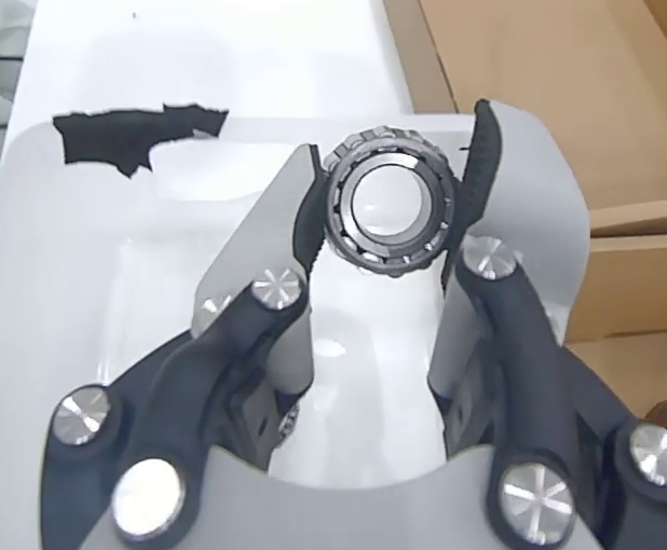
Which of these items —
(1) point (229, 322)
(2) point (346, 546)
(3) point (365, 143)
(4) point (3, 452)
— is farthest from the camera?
(4) point (3, 452)

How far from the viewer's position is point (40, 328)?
27.0cm

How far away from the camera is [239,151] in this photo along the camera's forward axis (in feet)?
0.69

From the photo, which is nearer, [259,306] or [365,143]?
[259,306]

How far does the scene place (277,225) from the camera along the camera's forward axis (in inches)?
4.12

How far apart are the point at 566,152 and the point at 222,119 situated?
0.21m

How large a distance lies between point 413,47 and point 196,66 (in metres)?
0.14

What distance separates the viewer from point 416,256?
121mm

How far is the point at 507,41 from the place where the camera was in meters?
0.32

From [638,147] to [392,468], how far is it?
0.762ft

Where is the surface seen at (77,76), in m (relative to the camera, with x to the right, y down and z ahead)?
(-0.164, -0.123, 0.313)

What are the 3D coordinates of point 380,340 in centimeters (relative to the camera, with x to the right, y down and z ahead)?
(2.3, 3.1, 27.1)

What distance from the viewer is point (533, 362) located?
7.4cm

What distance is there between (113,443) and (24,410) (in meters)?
0.22

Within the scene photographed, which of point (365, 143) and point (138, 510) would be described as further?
point (365, 143)

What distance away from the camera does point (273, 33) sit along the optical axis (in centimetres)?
32.3

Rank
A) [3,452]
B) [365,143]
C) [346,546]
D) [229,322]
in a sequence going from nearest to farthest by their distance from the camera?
[346,546]
[229,322]
[365,143]
[3,452]

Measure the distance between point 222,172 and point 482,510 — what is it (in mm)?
191

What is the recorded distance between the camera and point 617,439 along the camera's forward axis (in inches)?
2.86

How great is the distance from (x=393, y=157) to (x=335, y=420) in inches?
6.75

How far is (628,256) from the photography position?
0.705 feet

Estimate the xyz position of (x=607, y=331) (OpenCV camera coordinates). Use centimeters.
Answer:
(13.6, 2.9, 26.1)
